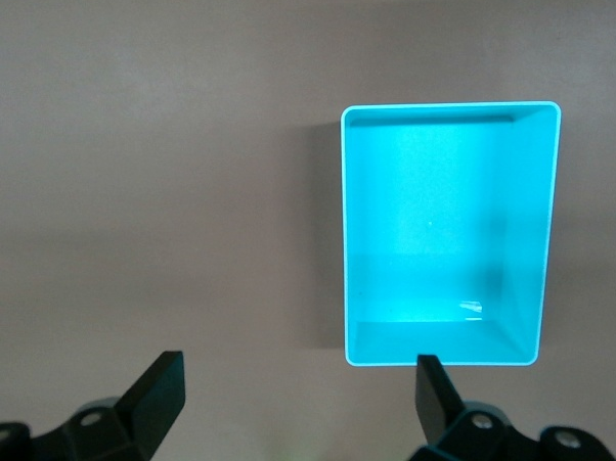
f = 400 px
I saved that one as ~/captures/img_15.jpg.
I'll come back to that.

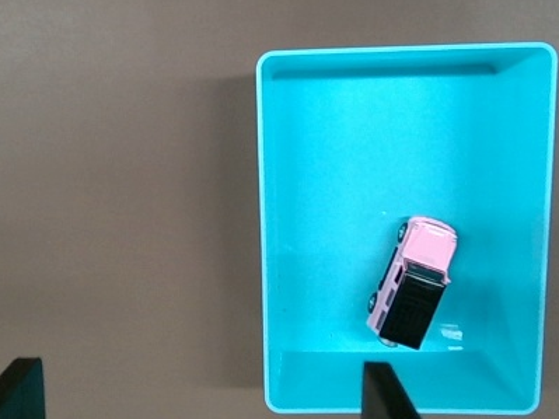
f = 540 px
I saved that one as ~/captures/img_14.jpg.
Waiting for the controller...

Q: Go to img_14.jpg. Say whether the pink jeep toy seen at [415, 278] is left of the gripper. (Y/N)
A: N
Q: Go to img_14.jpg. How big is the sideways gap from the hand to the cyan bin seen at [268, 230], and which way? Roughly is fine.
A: Right: 34 millimeters
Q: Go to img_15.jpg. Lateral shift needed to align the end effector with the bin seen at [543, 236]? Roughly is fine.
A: Right: 257 millimeters
